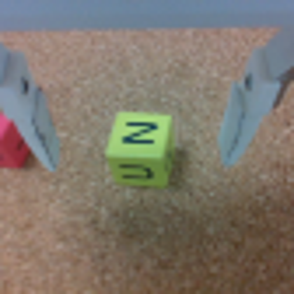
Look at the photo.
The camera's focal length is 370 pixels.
Can the hand, opened 0.8 inches, get around the yellow block? (yes/no) -> No.
Depth reading at the yellow block? [inches] -> 8.2 inches.
